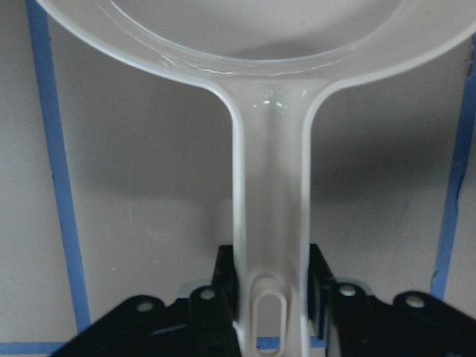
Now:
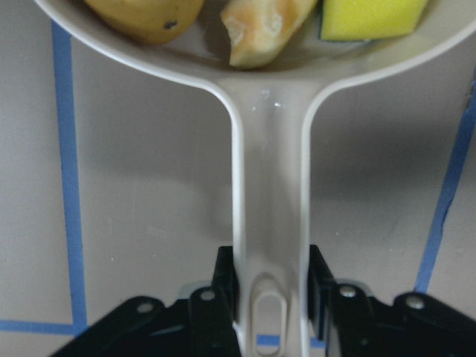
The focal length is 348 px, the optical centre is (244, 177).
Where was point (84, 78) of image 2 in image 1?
[67, 82]
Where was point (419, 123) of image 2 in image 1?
[418, 96]
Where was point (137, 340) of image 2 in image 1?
on the gripper
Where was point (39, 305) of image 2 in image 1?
[43, 323]
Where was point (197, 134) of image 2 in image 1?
[188, 129]
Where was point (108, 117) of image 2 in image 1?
[95, 119]
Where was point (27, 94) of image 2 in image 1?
[11, 103]
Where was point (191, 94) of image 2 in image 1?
[178, 88]
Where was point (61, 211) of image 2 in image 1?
[56, 222]
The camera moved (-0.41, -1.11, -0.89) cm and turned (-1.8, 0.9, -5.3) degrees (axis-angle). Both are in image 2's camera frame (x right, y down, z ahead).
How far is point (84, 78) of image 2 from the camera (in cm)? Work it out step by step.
Match in image 1: (67, 82)
Lens distortion: small
With the camera's turn undone = (67, 82) rotated by (1.8, -0.9, 5.3) degrees = (69, 53)
Shift in y = 53 - 78 = -25 px
Pixels from centre = 53 - 177 = -124 px
Depth = (focal length * move down - pixels from centre * move ahead) / shift = (348 * (-1.11) - (-124) * (-0.89)) / (-25) = (-386.28 - 110.36) / (-25) = -496.64 / (-25) = 19.9 cm
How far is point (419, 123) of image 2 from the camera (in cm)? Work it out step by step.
Match in image 1: (418, 96)
Lens distortion: small
With the camera's turn undone = (418, 96) rotated by (1.8, -0.9, 5.3) degrees = (420, 101)
Shift in y = 101 - 123 = -22 px
Pixels from centre = 101 - 177 = -76 px
Depth = (focal length * move down - pixels from centre * move ahead) / shift = (348 * (-1.11) - (-76) * (-0.89)) / (-22) = (-386.28 - 67.64) / (-22) = -453.92 / (-22) = 20.6 cm
